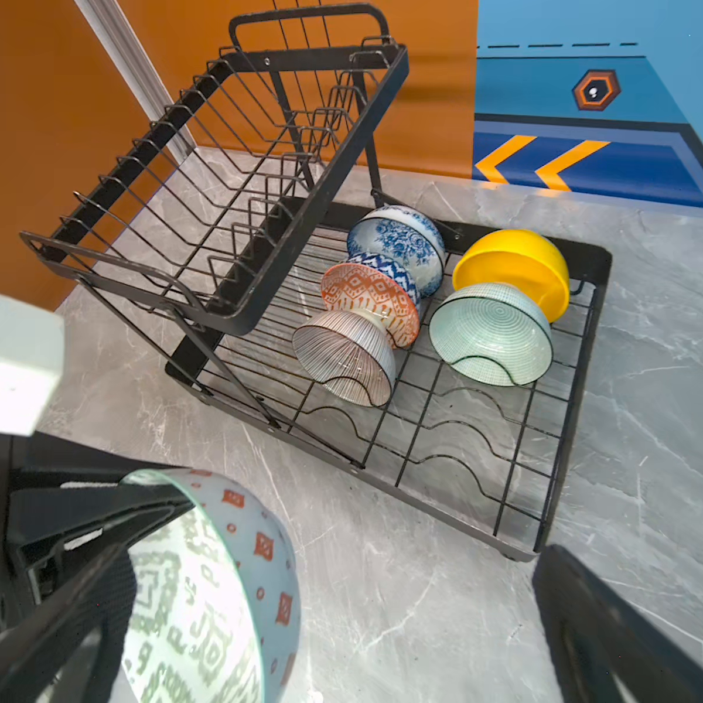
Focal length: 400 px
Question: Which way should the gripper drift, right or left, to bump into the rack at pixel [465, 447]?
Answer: right

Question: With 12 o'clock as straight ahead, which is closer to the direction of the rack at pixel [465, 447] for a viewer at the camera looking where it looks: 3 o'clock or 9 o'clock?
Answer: 3 o'clock

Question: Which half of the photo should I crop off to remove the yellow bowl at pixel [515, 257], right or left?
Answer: right

